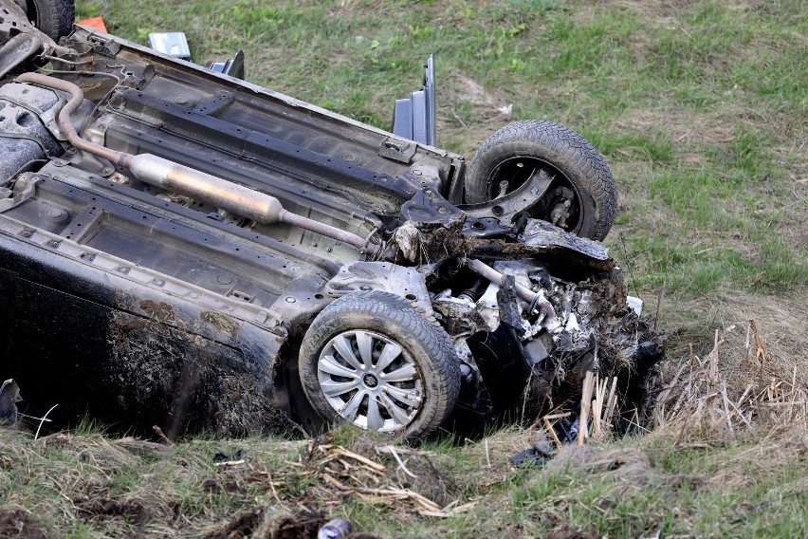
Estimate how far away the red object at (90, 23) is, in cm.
1865.6
